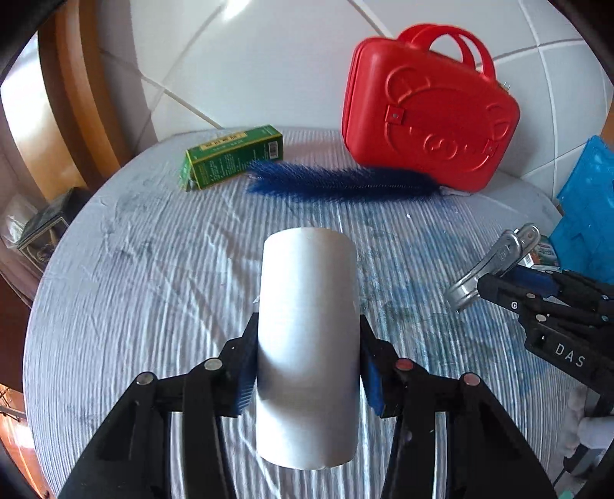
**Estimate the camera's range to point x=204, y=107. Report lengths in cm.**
That's 42.1 centimeters.

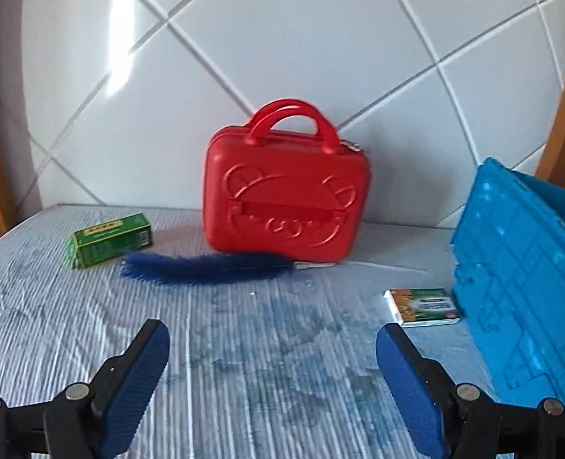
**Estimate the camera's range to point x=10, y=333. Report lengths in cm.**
That's 37.7 centimeters.

